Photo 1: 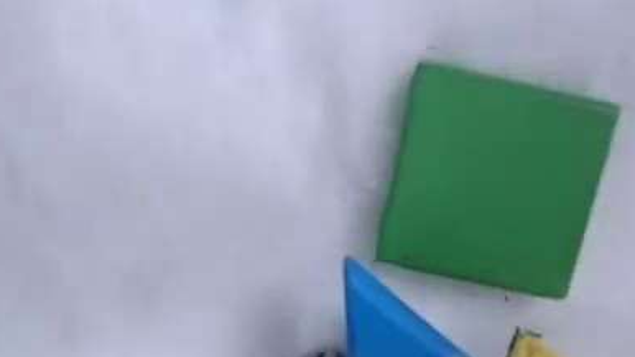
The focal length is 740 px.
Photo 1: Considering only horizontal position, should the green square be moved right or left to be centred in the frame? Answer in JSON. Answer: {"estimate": "left"}
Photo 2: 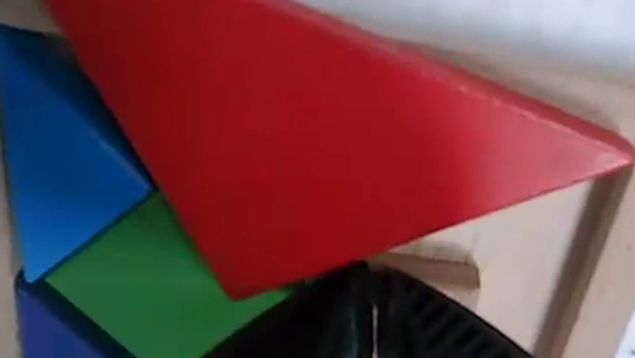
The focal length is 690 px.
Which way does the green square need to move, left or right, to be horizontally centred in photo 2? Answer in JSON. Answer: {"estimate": "right"}
